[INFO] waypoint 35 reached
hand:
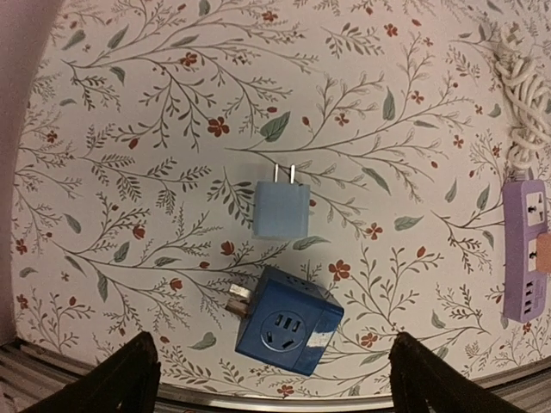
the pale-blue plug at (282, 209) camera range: 0.221m
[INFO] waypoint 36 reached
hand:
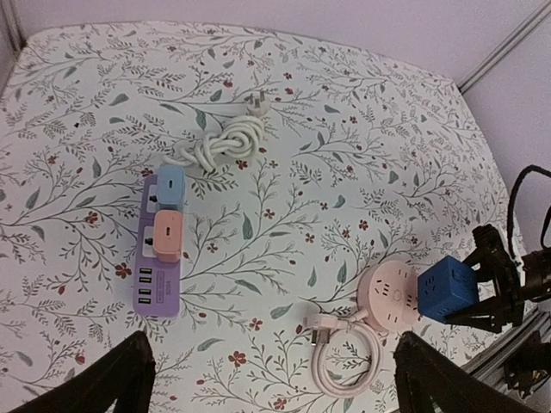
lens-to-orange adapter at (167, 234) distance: 0.259m
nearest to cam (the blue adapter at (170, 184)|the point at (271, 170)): the blue adapter at (170, 184)
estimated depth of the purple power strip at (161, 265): 0.285m
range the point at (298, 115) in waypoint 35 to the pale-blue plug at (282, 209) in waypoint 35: 0.089m
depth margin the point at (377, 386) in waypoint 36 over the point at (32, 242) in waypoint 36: 0.062m
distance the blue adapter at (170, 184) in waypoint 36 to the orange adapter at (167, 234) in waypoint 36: 0.052m
